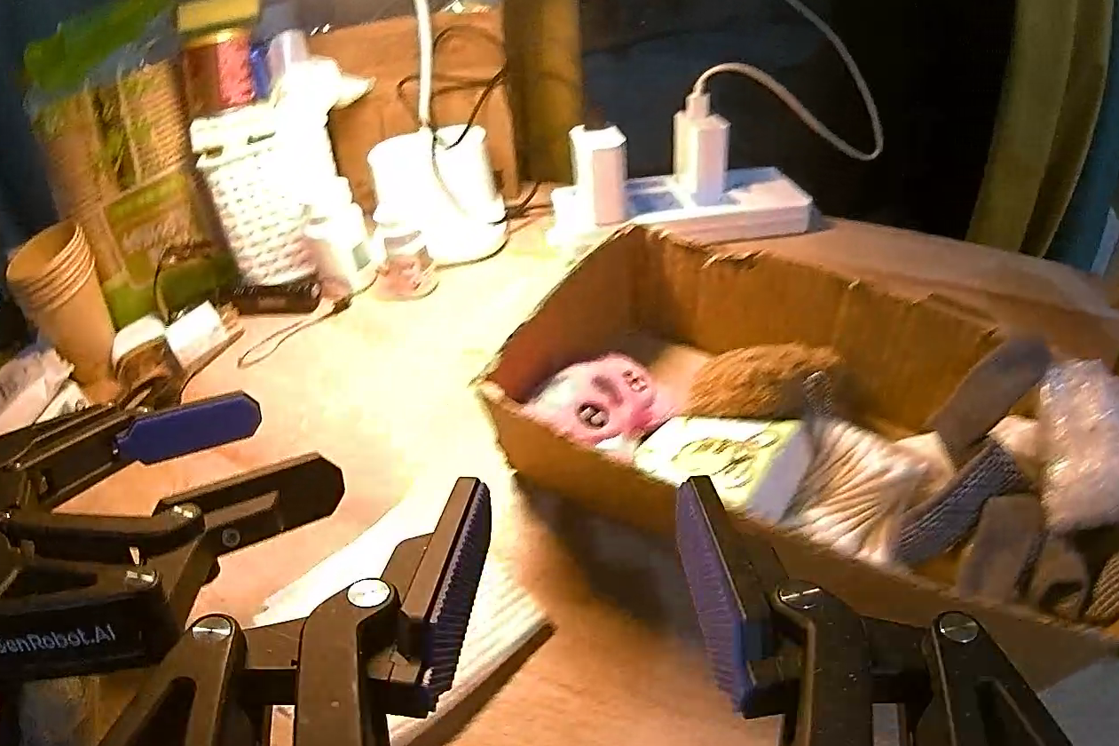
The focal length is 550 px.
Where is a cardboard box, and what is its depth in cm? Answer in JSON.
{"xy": [666, 300], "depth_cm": 27.9}
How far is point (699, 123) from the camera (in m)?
0.361
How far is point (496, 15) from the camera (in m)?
0.337
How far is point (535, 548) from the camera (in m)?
0.213
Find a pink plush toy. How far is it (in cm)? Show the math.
Position in the image: (607, 400)
Edges: (566, 369), (635, 441)
Size in the image = √((635 − 566)² + (441 − 369)²) = 100 px
Actual size ≈ 4.1 cm
Distance from the camera = focal length × actual size ÷ size in the image = 550 × 4.1 ÷ 100 = 22.6 cm
